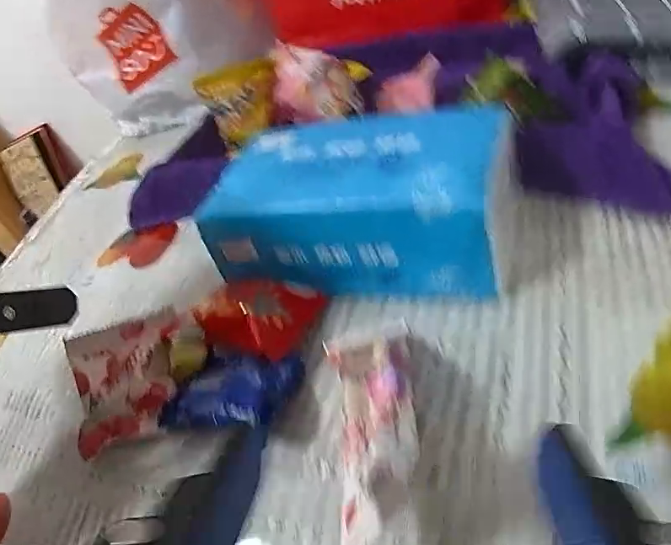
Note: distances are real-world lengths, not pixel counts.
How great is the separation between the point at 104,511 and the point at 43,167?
0.83 meters

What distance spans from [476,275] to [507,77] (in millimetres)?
131

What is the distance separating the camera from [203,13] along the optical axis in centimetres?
48.3

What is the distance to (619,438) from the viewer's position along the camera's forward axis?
16.3 centimetres

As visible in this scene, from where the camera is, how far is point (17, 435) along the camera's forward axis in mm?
279

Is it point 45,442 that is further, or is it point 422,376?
point 45,442

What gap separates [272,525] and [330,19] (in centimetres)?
45.5

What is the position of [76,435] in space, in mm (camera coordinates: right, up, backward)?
(-150, -89, -260)

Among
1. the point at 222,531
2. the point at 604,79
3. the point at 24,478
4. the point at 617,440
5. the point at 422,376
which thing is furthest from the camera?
the point at 604,79

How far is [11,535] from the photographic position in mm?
220

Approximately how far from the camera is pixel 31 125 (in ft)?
2.81

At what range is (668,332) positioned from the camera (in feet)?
0.61

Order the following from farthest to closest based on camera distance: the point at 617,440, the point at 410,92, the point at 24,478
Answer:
the point at 410,92 → the point at 24,478 → the point at 617,440

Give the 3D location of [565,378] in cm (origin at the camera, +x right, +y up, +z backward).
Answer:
(9.1, -4.2, -19.1)

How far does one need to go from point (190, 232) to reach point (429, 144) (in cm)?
20.9

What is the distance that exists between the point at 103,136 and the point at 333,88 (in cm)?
64.7

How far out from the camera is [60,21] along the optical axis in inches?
19.70

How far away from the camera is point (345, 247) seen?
244 millimetres

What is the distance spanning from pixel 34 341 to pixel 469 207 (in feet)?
1.09

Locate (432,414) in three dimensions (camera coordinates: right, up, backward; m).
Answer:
(0.039, -0.057, -0.201)

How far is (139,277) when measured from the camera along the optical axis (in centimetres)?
35.9

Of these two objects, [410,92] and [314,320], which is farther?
[410,92]
